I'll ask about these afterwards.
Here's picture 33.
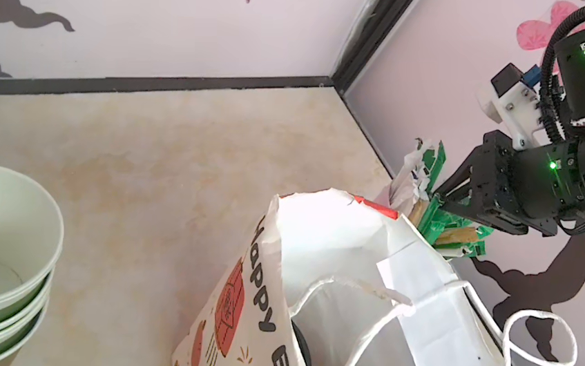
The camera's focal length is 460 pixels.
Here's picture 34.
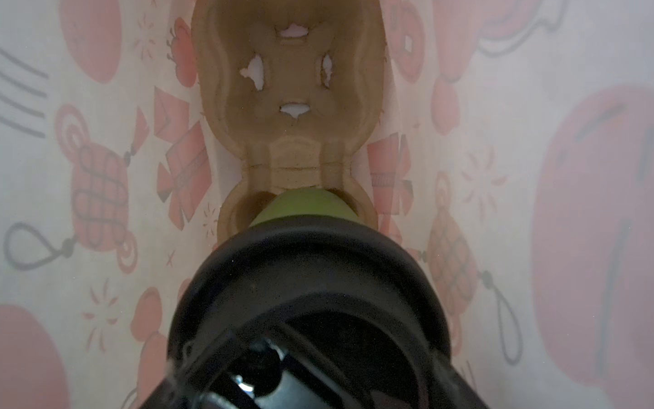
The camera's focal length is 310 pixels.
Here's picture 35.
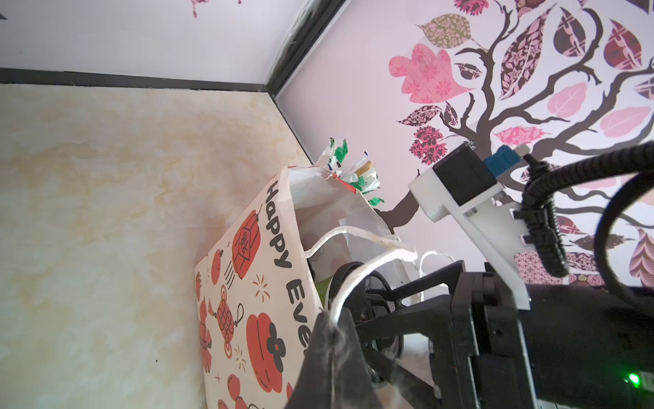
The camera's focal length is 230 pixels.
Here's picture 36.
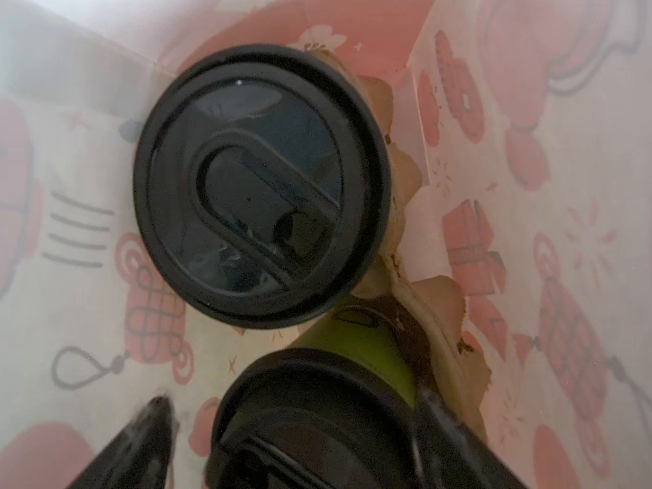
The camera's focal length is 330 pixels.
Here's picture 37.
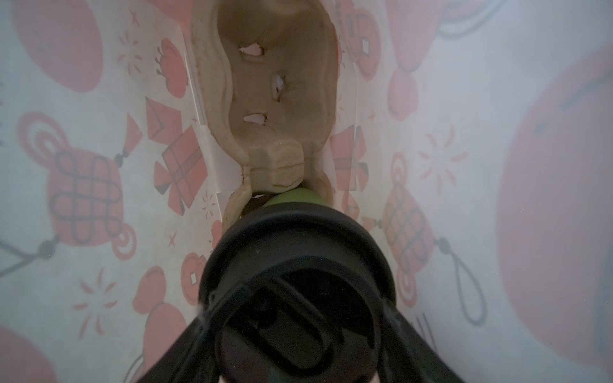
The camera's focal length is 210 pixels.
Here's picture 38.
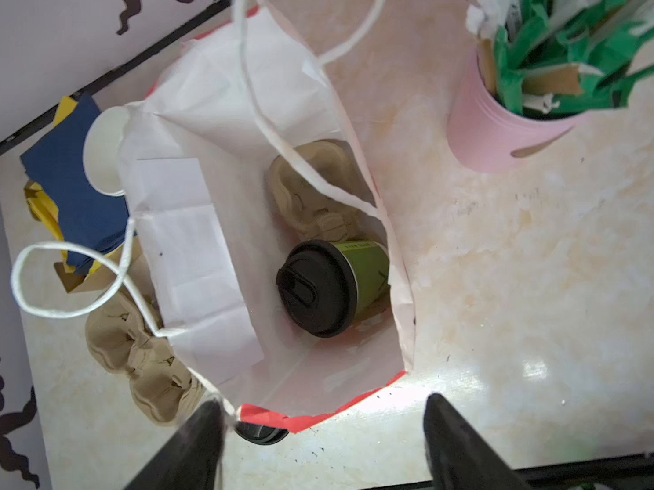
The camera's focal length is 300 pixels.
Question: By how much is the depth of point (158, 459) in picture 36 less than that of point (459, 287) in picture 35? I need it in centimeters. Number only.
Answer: 5.5

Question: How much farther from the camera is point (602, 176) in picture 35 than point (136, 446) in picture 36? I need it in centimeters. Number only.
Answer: 3.7

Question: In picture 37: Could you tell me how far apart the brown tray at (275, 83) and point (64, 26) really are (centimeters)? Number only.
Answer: 10.4

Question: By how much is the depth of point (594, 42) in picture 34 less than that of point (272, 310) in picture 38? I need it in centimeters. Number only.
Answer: 20.5

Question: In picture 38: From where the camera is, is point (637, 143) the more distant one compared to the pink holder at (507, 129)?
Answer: Yes.

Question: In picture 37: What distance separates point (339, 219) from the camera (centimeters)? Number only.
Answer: 8.1

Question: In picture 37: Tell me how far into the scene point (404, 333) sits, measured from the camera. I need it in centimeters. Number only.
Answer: 7.0

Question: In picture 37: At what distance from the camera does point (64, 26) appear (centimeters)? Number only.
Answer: 7.6

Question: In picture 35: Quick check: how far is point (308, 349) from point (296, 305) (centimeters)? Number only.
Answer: 9.4

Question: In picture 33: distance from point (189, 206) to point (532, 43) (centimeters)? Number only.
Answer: 53.3

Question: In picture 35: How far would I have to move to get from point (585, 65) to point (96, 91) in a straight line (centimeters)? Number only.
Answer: 80.5

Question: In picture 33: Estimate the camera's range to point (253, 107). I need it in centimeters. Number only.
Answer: 73.3

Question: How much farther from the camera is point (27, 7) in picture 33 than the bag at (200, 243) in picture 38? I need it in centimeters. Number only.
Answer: 33.1

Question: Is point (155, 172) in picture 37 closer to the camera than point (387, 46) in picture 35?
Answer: Yes.

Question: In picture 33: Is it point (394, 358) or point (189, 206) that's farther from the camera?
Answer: point (189, 206)

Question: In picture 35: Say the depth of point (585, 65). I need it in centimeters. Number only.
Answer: 39.2

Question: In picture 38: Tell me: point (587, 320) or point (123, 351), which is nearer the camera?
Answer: point (587, 320)

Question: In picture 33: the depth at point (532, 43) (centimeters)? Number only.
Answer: 64.7

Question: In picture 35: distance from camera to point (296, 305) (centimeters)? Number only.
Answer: 16.0

